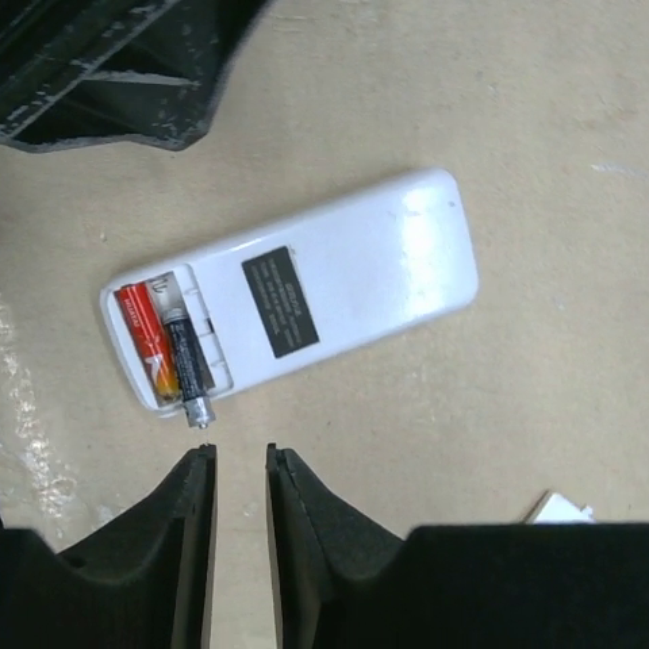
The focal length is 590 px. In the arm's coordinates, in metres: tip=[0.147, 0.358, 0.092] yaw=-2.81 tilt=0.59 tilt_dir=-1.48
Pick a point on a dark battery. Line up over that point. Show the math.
Dark battery: pixel (187, 357)
Where the gripper would land: (214, 361)
Offset right in the image ≈ -0.010 m
Offset up in the image ≈ 0.002 m
Image right, in the arm's axes = (cos(yaw), sin(yaw)) = (cos(-2.81), sin(-2.81)) = (-0.946, -0.326)
Image up, in the arm's axes = (-sin(yaw), cos(yaw)) = (0.326, -0.946)
Move = offset right * image right + offset up * image up = -0.010 * (-0.946, -0.326) + 0.002 * (0.326, -0.946) = (0.010, 0.001) m
New position = tip + move = (0.147, 0.358) + (0.010, 0.001) = (0.157, 0.359) m
Length of the move = sqrt(0.010^2 + 0.001^2) = 0.010 m
Lined up before moving (within 0.02 m)? 0.010 < 0.02, so yes
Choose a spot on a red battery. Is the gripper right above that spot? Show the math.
Red battery: pixel (143, 331)
Where the gripper would land: (214, 361)
Offset right in the image ≈ -0.025 m
Offset up in the image ≈ 0.011 m
Image right, in the arm's axes = (cos(yaw), sin(yaw)) = (cos(-2.81), sin(-2.81)) = (-0.946, -0.326)
Image up, in the arm's axes = (-sin(yaw), cos(yaw)) = (0.326, -0.946)
Move = offset right * image right + offset up * image up = -0.025 * (-0.946, -0.326) + 0.011 * (0.326, -0.946) = (0.027, -0.002) m
New position = tip + move = (0.147, 0.358) + (0.027, -0.002) = (0.174, 0.356) m
Length of the move = sqrt(0.027^2 + (-0.002)^2) = 0.027 m
Lined up (within 0.02 m)? 0.027 >= 0.02, so no
